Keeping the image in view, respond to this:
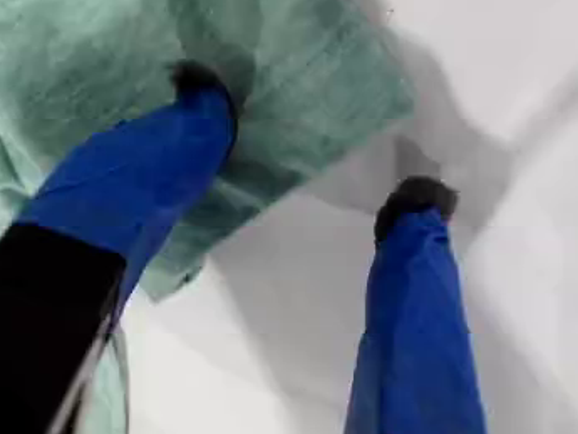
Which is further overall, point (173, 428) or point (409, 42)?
point (173, 428)

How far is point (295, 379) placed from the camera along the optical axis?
0.918ft

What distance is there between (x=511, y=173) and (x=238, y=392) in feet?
0.465

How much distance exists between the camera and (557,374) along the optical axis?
219 millimetres

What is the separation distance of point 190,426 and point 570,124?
0.188m

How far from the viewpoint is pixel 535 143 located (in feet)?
0.613

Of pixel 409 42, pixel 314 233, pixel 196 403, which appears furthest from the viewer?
pixel 196 403

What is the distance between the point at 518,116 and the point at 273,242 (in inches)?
3.77

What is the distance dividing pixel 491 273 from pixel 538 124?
0.044 m

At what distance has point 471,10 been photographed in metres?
0.180

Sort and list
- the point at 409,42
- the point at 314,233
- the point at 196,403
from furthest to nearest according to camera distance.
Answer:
1. the point at 196,403
2. the point at 314,233
3. the point at 409,42

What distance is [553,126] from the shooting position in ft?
0.602

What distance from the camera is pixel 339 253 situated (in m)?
0.248

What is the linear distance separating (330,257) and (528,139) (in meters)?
0.081

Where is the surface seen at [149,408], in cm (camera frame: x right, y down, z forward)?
(-5.1, 7.1, 30.9)

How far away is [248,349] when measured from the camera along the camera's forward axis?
0.281m

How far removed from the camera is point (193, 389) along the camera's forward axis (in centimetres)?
29.8

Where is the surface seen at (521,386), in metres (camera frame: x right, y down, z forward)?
(0.067, 0.049, 0.229)

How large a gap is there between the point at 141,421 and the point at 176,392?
0.023 m

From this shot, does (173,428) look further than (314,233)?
Yes

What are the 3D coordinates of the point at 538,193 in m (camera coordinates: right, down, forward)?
(0.060, -0.006, 0.192)

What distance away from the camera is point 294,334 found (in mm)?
270
